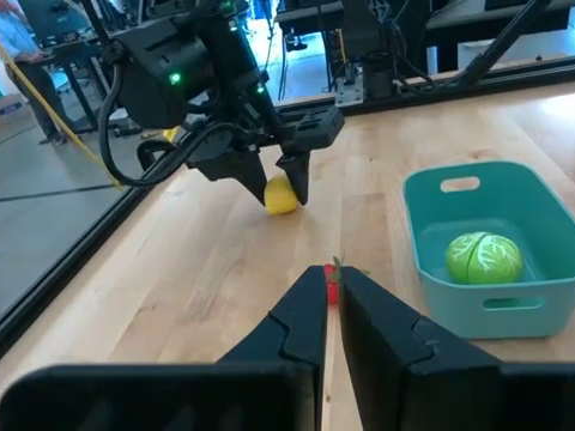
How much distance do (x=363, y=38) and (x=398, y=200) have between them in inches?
12.44

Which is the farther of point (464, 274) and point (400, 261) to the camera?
point (400, 261)

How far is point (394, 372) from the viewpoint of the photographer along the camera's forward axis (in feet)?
0.203

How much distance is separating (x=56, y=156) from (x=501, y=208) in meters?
4.232

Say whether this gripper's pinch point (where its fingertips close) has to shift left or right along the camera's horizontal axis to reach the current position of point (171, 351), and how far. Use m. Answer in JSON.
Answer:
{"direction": "left", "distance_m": 0.105}

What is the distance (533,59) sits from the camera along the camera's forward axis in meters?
0.676

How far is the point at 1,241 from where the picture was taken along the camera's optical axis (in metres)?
2.440

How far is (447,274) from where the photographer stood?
307 mm

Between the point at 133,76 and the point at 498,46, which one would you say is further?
the point at 498,46

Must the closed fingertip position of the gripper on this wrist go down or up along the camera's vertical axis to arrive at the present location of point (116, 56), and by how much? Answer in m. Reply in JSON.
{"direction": "up", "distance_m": 0.137}

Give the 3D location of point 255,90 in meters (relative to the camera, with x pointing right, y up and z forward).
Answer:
(-0.029, 0.115, 0.359)

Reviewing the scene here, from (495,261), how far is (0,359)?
0.413 metres

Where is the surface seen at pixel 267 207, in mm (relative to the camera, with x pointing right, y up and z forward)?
(-22, 9, 436)

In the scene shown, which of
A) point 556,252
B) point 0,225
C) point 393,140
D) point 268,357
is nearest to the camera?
point 268,357

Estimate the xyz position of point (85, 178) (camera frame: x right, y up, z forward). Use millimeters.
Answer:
(-1579, 286, 3072)

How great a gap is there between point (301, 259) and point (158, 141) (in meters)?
0.415

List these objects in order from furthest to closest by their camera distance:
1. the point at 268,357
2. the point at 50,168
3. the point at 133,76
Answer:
the point at 50,168 → the point at 133,76 → the point at 268,357

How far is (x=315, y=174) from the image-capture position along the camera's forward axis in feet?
1.689

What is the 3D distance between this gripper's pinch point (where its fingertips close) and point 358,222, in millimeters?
298

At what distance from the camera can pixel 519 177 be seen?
0.314 metres

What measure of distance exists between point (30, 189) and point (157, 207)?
10.498ft

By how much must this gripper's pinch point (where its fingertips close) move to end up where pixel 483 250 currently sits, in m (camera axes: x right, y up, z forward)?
(0.121, -0.004, 0.152)

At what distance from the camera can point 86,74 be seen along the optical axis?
4007 mm

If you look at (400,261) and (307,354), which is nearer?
(307,354)

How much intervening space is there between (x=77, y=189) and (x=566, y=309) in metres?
3.196

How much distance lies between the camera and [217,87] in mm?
351

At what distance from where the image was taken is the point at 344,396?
9.45 inches
